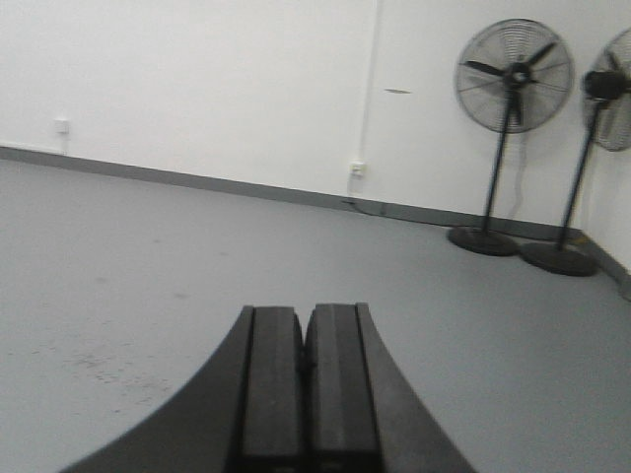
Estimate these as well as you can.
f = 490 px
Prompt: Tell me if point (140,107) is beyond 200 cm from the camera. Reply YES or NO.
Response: YES.

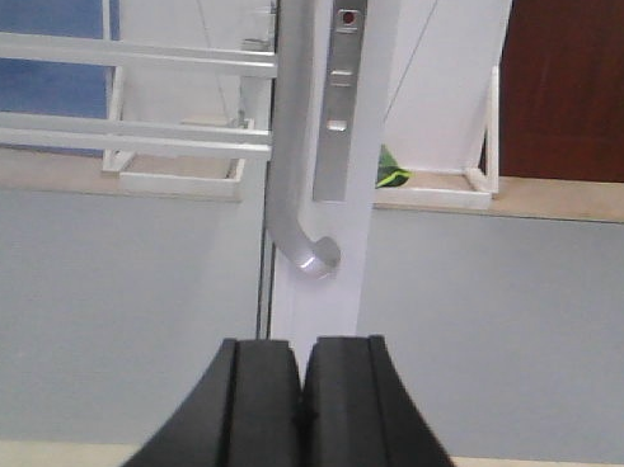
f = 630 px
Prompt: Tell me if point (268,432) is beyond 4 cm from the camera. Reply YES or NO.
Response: YES.

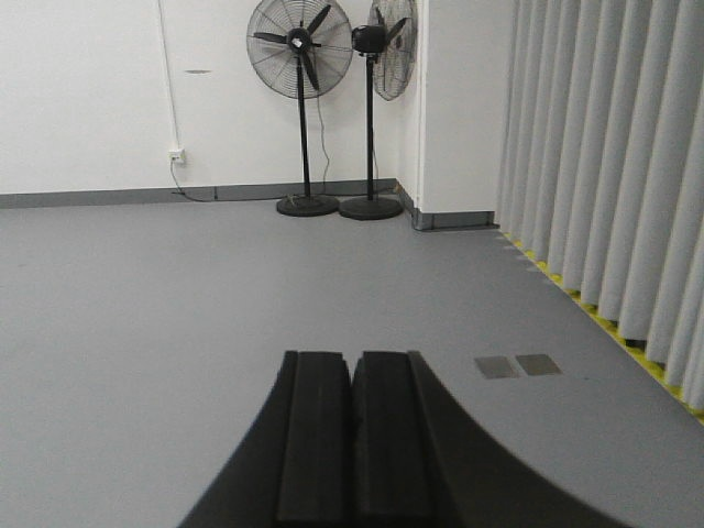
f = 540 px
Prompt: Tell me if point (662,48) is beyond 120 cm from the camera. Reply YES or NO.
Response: YES.

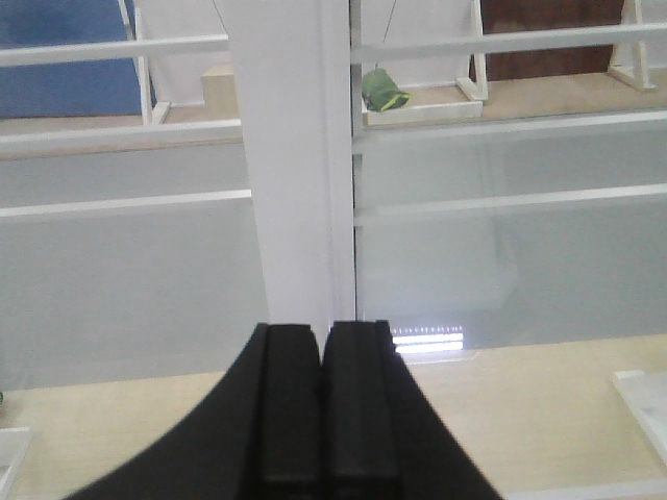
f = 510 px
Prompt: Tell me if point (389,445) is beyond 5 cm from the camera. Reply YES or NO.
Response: YES.

